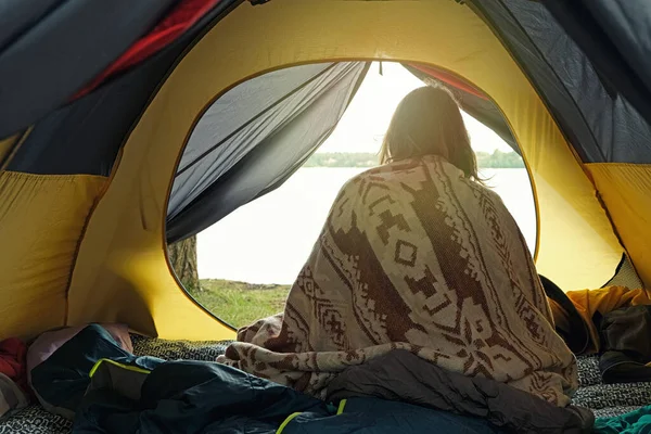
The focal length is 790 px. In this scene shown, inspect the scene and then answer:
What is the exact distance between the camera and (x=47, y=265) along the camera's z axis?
204 cm

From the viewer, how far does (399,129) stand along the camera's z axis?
1759 mm

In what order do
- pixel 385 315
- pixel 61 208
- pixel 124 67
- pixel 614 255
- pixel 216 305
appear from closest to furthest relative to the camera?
1. pixel 124 67
2. pixel 385 315
3. pixel 61 208
4. pixel 614 255
5. pixel 216 305

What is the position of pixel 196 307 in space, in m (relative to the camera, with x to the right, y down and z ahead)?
(-0.39, 0.28, 2.41)

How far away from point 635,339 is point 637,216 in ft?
1.10

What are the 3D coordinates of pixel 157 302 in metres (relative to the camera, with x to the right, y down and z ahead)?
(-0.51, 0.26, 2.41)

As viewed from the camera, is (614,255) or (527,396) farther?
(614,255)

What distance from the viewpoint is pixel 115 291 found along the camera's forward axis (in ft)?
7.72

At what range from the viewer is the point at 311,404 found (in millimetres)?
1441

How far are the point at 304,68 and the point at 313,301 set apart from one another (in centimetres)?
120

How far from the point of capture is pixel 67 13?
3.52ft

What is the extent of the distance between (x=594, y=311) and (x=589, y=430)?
0.85 metres

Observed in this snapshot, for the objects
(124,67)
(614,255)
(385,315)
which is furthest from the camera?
(614,255)

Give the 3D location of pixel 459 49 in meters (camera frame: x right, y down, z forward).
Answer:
(0.39, -0.49, 2.30)

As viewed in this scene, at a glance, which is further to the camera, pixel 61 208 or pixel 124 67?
pixel 61 208

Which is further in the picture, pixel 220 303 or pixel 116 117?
pixel 220 303

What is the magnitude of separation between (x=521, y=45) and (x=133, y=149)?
3.61 feet

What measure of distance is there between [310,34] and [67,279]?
978 mm

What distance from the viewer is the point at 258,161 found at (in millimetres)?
2857

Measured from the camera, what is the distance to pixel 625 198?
2.11 m

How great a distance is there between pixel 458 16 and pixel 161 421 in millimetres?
1462

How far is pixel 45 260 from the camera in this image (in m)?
2.02

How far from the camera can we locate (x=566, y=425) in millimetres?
1378
